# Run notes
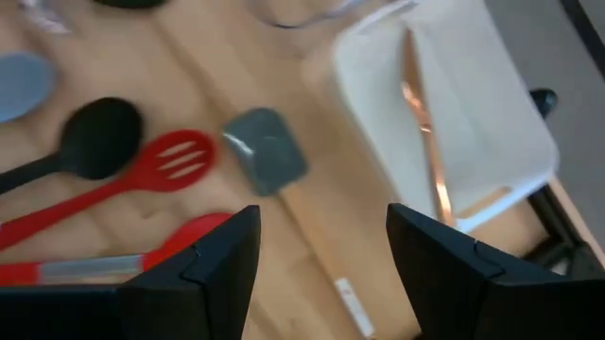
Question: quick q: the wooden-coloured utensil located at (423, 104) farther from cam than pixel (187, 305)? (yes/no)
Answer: Yes.

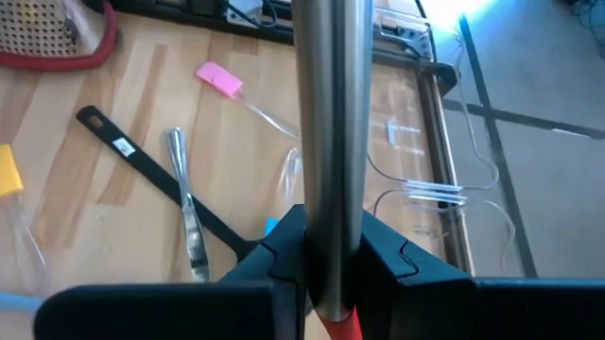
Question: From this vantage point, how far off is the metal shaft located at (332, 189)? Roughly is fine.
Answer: Looking through the camera, the metal shaft located at (332, 189) is about 3 inches away.

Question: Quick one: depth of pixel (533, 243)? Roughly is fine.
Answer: The z-distance from the camera to pixel (533, 243) is 61 inches.

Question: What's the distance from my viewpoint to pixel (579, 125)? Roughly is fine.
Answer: Pixel (579, 125) appears at a camera distance of 79 inches.

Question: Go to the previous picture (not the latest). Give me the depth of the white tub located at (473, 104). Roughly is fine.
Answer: The estimated depth of the white tub located at (473, 104) from the camera is 13 inches.

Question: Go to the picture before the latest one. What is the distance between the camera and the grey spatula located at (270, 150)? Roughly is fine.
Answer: Along the camera's viewing axis, the grey spatula located at (270, 150) is 12 inches out.

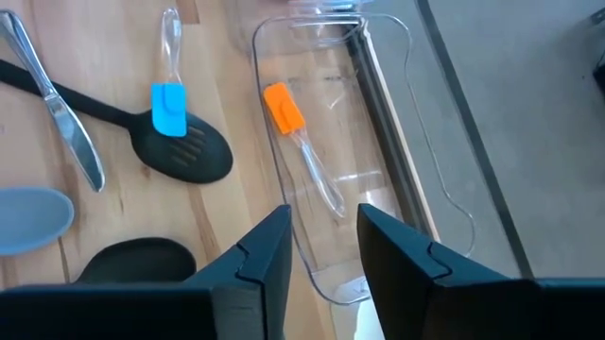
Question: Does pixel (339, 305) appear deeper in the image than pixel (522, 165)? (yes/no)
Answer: No.

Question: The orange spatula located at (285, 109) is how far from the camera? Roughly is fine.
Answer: The orange spatula located at (285, 109) lies at roughly 14 inches from the camera.

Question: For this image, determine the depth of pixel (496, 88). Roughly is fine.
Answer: From where the picture was taken, pixel (496, 88) is about 68 inches away.

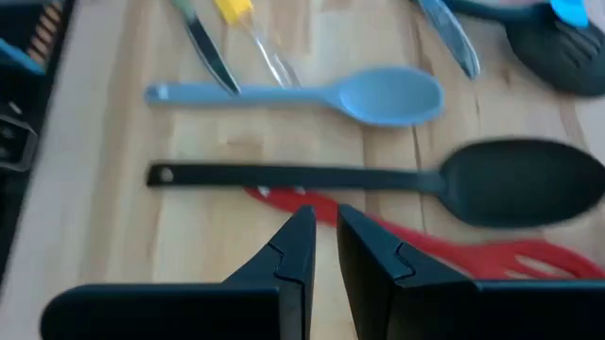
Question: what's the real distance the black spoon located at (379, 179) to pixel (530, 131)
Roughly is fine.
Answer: The Euclidean distance from the black spoon located at (379, 179) to pixel (530, 131) measures 5 inches.

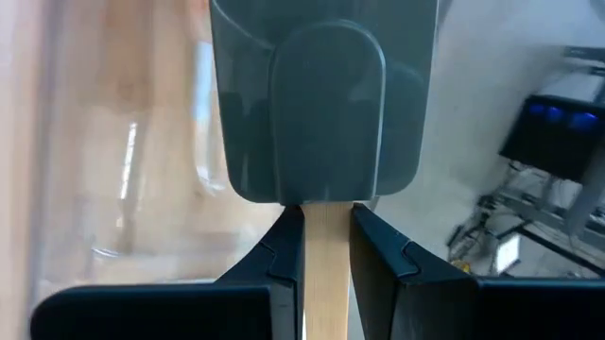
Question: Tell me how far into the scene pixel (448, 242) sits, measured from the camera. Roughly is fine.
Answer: Pixel (448, 242) is at a depth of 93 inches.

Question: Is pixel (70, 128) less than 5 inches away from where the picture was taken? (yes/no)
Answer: No.

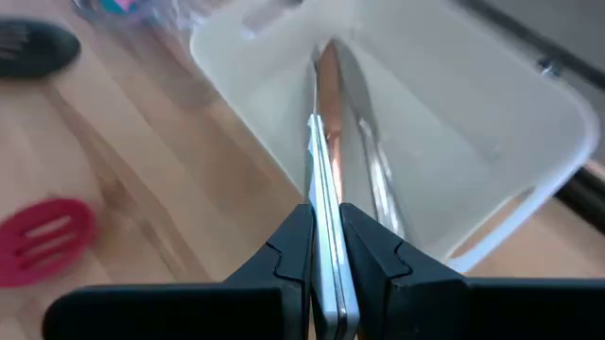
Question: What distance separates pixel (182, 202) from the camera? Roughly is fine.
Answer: Along the camera's viewing axis, pixel (182, 202) is 9 inches out.

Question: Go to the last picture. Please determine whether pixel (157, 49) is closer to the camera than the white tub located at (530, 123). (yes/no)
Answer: No.

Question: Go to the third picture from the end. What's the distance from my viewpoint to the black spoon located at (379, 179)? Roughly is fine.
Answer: The camera sees the black spoon located at (379, 179) at a depth of 9 inches.

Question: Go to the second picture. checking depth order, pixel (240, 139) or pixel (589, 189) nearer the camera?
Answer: Between pixel (240, 139) and pixel (589, 189), the one that comes first in depth is pixel (240, 139).

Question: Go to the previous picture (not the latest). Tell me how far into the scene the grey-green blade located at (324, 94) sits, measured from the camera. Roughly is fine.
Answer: The estimated depth of the grey-green blade located at (324, 94) from the camera is 3 inches.

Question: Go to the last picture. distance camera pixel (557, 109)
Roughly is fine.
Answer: The estimated depth of pixel (557, 109) from the camera is 6 inches.

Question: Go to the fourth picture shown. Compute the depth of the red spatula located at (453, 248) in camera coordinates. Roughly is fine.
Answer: The red spatula located at (453, 248) lies at roughly 9 inches from the camera.

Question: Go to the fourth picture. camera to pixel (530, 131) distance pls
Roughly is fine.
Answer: Looking through the camera, pixel (530, 131) is about 10 inches away.

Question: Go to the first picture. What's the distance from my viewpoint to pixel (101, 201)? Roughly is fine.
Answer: The depth at pixel (101, 201) is 12 inches.

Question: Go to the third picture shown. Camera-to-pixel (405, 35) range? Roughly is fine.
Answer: Along the camera's viewing axis, pixel (405, 35) is 63 inches out.

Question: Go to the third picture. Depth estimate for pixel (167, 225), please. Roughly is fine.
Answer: The depth at pixel (167, 225) is 12 inches.

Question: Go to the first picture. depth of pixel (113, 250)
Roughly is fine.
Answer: From the lens, pixel (113, 250) is about 12 inches away.

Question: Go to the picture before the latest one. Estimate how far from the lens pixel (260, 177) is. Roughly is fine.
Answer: The image puts pixel (260, 177) at a depth of 4 inches.

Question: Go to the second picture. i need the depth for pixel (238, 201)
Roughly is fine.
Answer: Pixel (238, 201) appears at a camera distance of 15 inches.

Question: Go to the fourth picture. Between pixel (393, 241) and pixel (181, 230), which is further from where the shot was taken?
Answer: Of pixel (181, 230) and pixel (393, 241), the one sitting further away is pixel (181, 230).

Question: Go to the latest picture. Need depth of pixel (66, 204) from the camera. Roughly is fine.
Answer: The depth of pixel (66, 204) is 9 inches.

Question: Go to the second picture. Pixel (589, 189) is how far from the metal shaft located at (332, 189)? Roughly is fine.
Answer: The distance separating the metal shaft located at (332, 189) and pixel (589, 189) is roughly 95 inches.

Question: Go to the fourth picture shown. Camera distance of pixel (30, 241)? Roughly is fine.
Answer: The image puts pixel (30, 241) at a depth of 11 inches.

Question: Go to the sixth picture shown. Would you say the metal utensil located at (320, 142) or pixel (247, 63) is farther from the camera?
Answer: Of the metal utensil located at (320, 142) and pixel (247, 63), the camera is farther from pixel (247, 63).

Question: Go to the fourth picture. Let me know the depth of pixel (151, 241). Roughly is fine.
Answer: The camera's distance to pixel (151, 241) comes out to 10 inches.

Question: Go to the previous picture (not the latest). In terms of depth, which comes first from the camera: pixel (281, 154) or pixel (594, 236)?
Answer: Of pixel (281, 154) and pixel (594, 236), the shallower in depth is pixel (281, 154).

